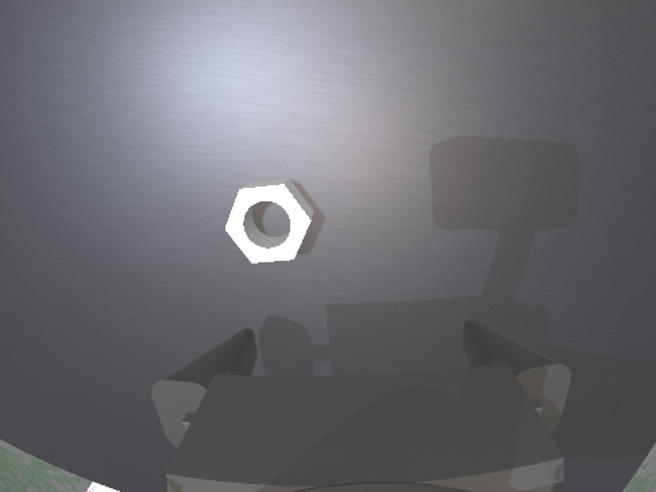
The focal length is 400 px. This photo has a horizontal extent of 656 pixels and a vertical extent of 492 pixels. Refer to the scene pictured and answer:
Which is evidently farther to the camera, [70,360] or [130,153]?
[70,360]

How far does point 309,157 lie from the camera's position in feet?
0.57

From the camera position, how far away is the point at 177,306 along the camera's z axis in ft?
0.65

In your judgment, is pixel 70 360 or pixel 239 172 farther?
pixel 70 360

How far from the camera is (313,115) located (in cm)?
16.7

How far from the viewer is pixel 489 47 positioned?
15.3 cm

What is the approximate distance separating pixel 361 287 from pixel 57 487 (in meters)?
2.62

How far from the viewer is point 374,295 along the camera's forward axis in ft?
0.63

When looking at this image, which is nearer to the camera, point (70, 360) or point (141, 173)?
point (141, 173)

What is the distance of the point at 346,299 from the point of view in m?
0.19

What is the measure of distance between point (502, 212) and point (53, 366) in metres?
0.29

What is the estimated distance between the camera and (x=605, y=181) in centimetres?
16.8

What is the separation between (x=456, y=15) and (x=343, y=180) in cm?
9.1

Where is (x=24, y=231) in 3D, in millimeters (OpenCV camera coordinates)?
(-180, -6, 192)

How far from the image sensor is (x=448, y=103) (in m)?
0.16

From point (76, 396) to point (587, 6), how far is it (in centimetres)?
38.1

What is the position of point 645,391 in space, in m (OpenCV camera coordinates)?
(0.222, 0.108, 0.209)
